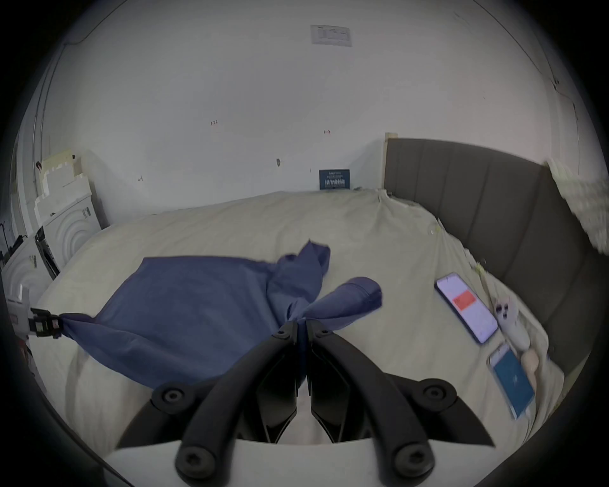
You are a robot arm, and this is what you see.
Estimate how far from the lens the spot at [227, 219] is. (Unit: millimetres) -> 673 millimetres
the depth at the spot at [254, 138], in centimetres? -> 84.0 centimetres
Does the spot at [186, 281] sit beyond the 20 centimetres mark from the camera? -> Yes
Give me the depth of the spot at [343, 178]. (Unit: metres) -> 0.988 metres
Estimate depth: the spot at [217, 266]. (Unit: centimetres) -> 38.5 centimetres
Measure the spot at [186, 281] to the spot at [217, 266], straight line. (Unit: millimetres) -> 85 millimetres
